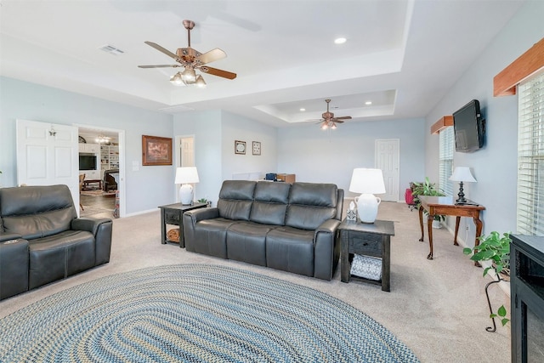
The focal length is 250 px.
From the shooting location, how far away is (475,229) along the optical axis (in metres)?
3.16

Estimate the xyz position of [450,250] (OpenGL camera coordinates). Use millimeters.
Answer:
(2484, -960, -3533)

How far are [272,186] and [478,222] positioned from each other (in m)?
2.49

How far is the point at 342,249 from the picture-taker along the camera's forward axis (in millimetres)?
2592

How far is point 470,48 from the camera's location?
114 inches

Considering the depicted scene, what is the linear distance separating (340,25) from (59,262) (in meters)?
4.05

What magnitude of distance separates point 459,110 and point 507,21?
122 centimetres

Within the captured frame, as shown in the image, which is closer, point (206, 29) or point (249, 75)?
point (206, 29)

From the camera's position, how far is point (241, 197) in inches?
147

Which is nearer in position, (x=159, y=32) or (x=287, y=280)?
(x=287, y=280)

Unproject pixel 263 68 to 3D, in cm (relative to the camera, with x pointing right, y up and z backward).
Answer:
(-14, 197, -441)

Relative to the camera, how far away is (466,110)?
3168mm

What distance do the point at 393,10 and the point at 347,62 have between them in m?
1.29

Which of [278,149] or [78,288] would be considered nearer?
[78,288]

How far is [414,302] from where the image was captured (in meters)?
2.23

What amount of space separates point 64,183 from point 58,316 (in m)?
3.49

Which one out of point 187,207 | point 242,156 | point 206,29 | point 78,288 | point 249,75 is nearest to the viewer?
point 78,288

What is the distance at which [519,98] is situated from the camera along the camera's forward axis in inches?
86.7

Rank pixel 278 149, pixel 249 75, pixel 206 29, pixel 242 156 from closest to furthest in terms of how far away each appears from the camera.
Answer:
pixel 206 29
pixel 249 75
pixel 242 156
pixel 278 149

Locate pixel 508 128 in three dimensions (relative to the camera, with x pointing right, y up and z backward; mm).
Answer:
(2243, 499, -2400)

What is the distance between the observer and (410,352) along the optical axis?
1.63m

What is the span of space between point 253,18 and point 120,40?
6.27 ft

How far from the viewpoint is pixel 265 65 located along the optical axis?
14.1ft
